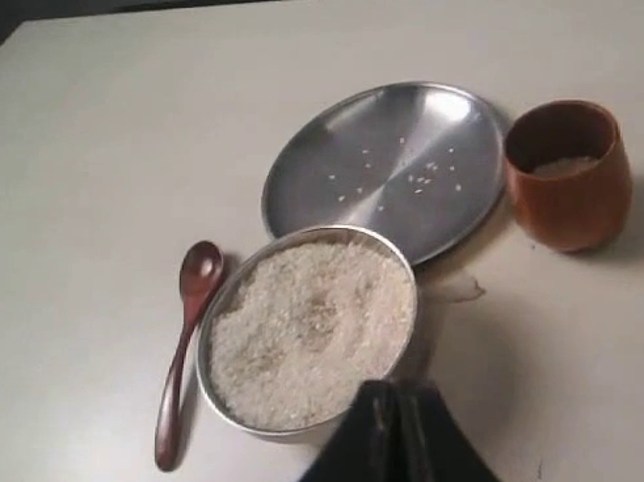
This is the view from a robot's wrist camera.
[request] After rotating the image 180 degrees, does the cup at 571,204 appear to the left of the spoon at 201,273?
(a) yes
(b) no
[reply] (a)
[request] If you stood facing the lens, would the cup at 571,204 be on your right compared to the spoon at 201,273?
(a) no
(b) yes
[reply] (a)
